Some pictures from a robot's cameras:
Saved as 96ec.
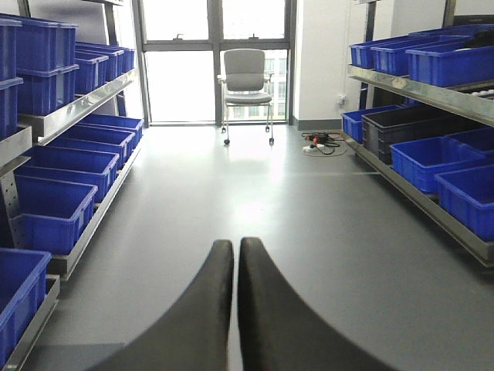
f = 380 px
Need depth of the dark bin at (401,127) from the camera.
2.37 m
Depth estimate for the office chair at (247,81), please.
3.94 m
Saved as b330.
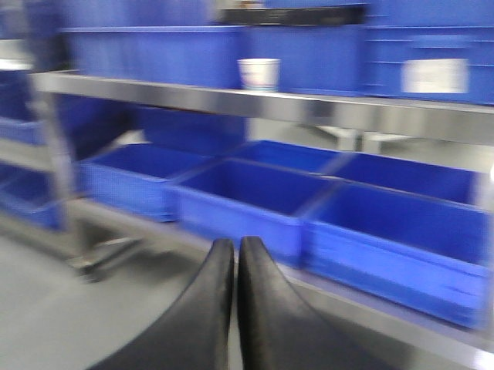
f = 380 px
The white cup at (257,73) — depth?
0.95 m
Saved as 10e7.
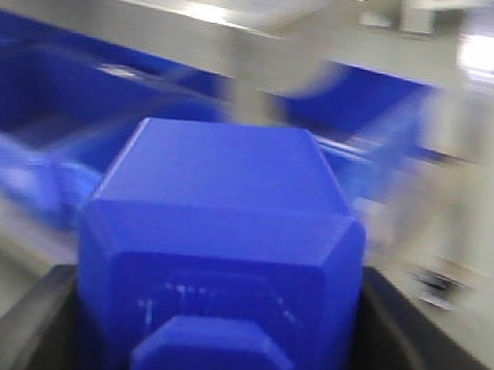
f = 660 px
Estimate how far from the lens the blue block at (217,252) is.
0.10 m
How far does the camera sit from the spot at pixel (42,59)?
1.54 m
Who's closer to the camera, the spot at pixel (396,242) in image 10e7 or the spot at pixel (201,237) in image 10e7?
the spot at pixel (201,237) in image 10e7
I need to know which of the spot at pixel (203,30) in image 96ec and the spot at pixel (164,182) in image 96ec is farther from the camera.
the spot at pixel (203,30) in image 96ec
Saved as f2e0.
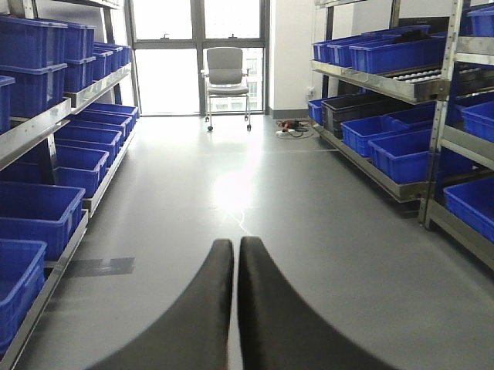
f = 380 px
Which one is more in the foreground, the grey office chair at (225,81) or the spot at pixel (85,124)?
the spot at pixel (85,124)
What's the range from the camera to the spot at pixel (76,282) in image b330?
1.65 m
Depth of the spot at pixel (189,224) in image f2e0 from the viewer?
2.14 m
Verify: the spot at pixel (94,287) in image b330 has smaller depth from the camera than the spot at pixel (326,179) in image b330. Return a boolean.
false
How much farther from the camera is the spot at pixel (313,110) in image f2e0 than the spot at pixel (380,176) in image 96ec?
0.77 m
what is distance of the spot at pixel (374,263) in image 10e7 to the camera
1.03 m
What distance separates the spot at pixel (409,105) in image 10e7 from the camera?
1.18 m
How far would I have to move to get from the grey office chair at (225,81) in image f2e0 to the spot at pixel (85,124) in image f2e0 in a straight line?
2.08 m
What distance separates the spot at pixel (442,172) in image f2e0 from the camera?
1.98 m
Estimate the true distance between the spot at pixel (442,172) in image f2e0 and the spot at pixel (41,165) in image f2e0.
1.97 m
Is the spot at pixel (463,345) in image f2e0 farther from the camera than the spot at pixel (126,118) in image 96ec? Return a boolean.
false
